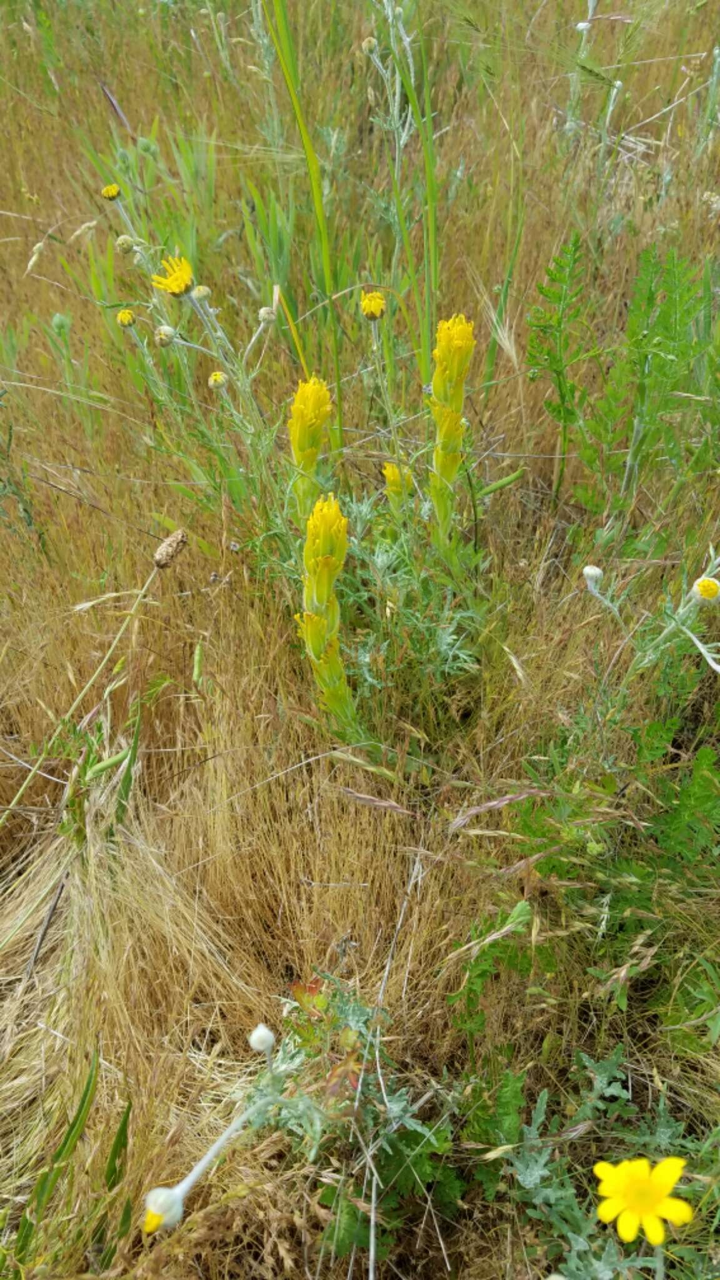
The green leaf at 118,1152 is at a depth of 46.0 cm.
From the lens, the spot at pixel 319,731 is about 63.0 cm away.
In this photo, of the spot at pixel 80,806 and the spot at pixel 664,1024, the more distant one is the spot at pixel 80,806.
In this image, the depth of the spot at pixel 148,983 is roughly 56.2 cm.
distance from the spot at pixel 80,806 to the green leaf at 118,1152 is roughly 20.0 cm
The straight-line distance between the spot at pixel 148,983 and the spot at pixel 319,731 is 15.4 cm.
